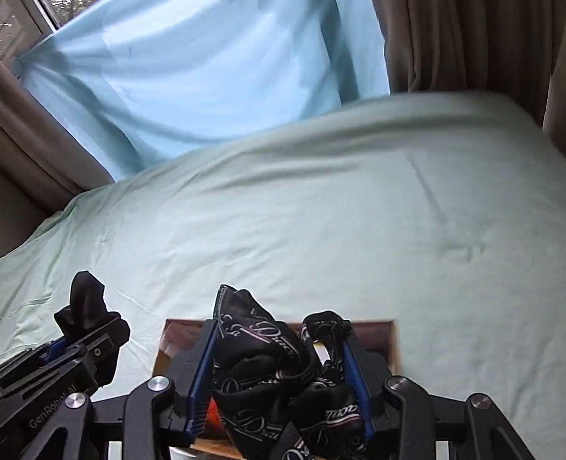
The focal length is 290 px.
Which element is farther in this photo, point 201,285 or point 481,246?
point 201,285

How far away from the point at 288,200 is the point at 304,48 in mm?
538

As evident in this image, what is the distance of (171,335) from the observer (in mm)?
362

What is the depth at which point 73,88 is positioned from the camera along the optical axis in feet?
2.609

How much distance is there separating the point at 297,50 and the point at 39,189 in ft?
3.725

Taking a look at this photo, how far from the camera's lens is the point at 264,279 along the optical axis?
0.467 meters

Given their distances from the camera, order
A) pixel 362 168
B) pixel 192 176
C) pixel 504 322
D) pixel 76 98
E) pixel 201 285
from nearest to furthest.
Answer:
pixel 504 322 < pixel 201 285 < pixel 362 168 < pixel 192 176 < pixel 76 98

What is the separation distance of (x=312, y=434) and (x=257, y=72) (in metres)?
0.931

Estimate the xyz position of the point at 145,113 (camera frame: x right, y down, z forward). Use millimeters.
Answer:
(-495, -435, 914)

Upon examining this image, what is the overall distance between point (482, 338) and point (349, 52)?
2.749ft

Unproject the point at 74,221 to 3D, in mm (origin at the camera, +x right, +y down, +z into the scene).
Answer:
(-743, -48, 842)

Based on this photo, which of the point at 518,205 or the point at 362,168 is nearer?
the point at 518,205

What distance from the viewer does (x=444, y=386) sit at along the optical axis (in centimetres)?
28.1

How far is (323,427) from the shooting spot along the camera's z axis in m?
0.077

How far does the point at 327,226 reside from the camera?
1.622ft

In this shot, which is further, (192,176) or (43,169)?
(43,169)

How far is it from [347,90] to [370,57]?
0.487 feet

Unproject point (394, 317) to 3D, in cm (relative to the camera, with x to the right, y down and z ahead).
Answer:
(15.3, 11.7, 36.3)

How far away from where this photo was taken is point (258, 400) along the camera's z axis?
84 mm

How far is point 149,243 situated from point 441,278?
1.968 feet

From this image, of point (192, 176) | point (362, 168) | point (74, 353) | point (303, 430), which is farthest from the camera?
point (192, 176)

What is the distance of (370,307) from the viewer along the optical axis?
383mm

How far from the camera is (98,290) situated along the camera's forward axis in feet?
0.576
